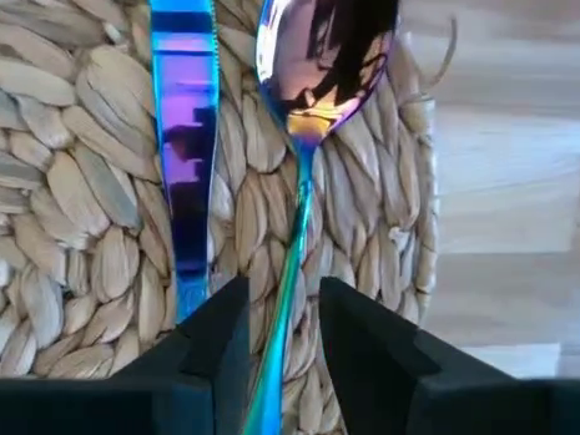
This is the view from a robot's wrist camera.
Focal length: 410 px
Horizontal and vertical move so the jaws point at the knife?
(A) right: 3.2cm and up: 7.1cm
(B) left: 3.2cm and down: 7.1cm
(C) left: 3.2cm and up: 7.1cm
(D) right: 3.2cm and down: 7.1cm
(C) left: 3.2cm and up: 7.1cm
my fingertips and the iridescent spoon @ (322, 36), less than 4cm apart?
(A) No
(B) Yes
(A) No
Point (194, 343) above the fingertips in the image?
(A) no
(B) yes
(A) no
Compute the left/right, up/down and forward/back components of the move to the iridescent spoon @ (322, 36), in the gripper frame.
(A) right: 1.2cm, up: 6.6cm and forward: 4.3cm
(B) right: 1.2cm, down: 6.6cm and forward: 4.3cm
(A) right: 1.2cm, up: 6.6cm and forward: 4.3cm
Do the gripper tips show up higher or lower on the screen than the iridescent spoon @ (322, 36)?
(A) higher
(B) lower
(B) lower
